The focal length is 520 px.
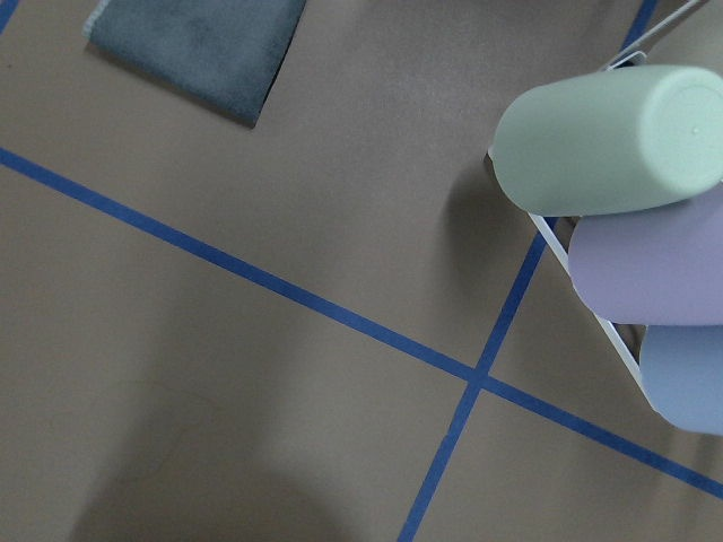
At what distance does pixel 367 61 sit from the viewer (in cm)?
36.4

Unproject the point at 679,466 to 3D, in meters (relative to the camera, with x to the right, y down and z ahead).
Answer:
(0.224, 0.140, 0.367)

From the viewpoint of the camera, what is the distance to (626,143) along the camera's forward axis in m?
0.232

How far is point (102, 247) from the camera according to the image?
1.136 feet

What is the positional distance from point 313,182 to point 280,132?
4.1cm

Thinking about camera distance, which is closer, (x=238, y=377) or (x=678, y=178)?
(x=678, y=178)

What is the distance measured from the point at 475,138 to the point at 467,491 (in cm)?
24.4

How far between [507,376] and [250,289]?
18.6 cm

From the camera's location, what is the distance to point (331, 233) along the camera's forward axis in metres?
0.357

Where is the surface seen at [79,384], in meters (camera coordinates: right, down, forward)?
(-0.185, 0.075, 0.341)

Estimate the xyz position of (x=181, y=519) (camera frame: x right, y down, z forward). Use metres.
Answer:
(-0.119, 0.164, 0.342)

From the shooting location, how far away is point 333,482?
350 mm

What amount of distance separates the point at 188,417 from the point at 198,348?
46 mm

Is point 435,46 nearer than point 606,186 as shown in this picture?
No

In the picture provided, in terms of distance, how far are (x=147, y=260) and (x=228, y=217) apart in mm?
61

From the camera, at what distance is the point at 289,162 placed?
357 mm

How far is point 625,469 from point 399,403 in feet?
0.544

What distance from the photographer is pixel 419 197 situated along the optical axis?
362 mm

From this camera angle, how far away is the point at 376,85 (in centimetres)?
36.4

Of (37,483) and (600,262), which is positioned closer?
(600,262)

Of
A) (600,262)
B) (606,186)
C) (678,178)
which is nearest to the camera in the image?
(678,178)

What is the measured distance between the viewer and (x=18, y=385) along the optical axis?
0.339m

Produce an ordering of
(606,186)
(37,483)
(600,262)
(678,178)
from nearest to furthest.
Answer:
(678,178), (606,186), (600,262), (37,483)
